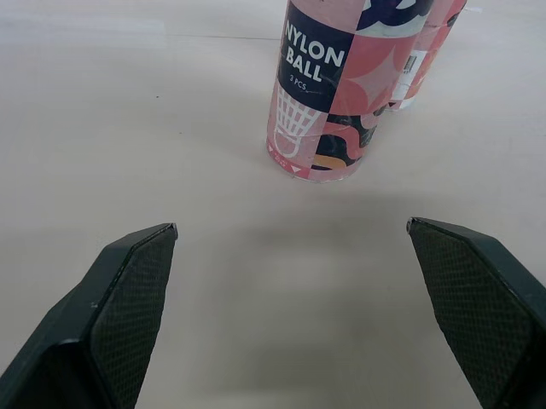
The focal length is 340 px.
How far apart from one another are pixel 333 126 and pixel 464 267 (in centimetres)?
10.6

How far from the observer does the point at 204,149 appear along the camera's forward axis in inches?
7.74

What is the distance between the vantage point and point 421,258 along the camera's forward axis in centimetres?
9.9

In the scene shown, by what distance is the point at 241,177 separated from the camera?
18.6 centimetres

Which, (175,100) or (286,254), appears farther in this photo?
(175,100)

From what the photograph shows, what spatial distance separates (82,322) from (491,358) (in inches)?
3.09

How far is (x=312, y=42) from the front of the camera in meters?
0.14

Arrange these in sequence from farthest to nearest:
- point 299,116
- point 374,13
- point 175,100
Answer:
point 175,100, point 299,116, point 374,13

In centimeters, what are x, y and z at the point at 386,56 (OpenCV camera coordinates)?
(4.9, -6.4, 14.2)

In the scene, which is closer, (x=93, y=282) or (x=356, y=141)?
(x=93, y=282)

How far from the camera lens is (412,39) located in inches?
5.67

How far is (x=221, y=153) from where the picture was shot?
0.644ft

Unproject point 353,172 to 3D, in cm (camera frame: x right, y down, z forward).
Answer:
(4.8, -1.9, 20.1)

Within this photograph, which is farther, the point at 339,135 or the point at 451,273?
the point at 339,135

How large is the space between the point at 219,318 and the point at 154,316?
37 millimetres

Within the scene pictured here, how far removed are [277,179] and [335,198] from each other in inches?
1.35

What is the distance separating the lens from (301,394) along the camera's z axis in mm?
108

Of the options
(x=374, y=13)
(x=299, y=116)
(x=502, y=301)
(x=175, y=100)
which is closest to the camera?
(x=502, y=301)

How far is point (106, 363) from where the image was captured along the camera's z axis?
2.38 inches

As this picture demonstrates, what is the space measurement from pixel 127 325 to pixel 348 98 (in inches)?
5.18

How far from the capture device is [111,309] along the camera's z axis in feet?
0.21

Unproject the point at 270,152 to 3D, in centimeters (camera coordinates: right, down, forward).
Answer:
(-0.2, -3.2, 20.2)

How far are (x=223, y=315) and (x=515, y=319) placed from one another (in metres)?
0.09
